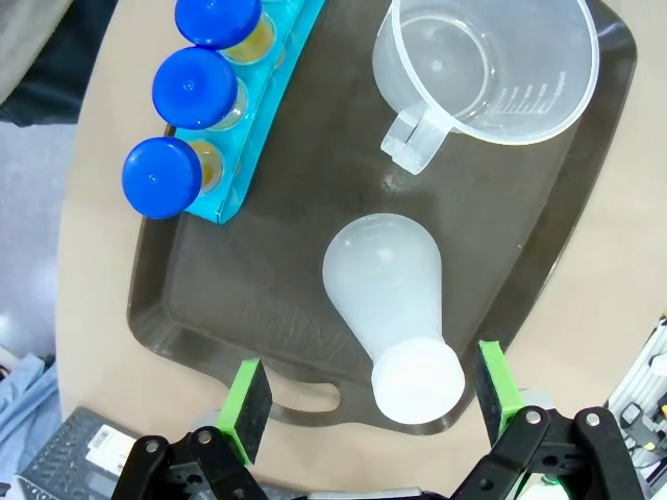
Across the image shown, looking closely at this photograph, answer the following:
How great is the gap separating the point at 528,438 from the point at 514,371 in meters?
0.27

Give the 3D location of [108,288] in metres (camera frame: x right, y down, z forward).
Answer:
(-0.195, 0.028, 0.284)

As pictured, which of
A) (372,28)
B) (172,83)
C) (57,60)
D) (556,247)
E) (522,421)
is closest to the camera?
(522,421)

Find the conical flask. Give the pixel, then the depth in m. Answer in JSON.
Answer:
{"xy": [391, 314], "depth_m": 0.169}

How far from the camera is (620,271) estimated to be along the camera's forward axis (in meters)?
0.29

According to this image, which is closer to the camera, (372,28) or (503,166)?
(372,28)

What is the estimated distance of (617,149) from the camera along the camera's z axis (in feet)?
0.81

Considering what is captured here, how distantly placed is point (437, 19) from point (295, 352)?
0.27 metres

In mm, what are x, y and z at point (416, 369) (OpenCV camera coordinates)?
(31, 44, 142)

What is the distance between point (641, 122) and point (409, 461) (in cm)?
40.4

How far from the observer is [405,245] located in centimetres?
21.8

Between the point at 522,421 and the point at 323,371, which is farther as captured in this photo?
the point at 323,371

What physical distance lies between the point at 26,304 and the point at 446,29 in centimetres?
188.8

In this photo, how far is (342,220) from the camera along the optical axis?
0.866 feet

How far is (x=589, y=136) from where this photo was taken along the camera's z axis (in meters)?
0.23

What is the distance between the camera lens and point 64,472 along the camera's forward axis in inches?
9.76

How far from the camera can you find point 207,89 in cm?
12.9

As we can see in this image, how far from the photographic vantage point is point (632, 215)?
268mm
